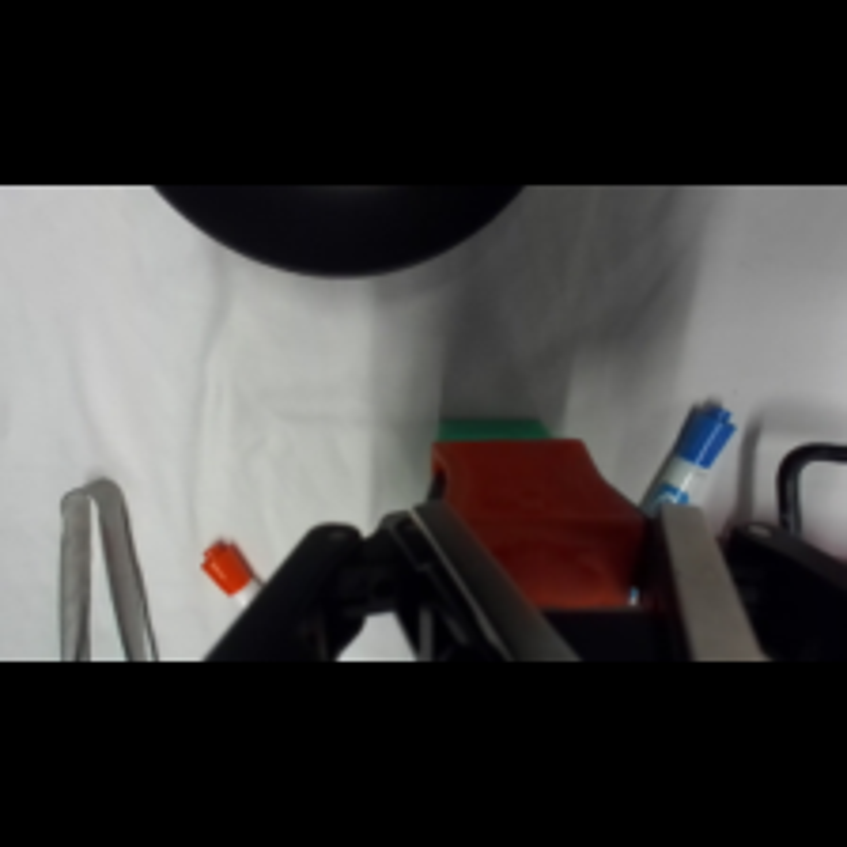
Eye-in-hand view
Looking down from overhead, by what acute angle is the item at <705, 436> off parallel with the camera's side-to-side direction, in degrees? 62 degrees.
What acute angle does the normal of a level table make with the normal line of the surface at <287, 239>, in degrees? 59 degrees.
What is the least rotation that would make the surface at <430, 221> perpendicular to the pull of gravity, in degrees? 61 degrees.
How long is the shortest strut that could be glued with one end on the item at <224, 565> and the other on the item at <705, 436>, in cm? 22.4 cm.
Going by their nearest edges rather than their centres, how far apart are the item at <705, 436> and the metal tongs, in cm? 29.4 cm.
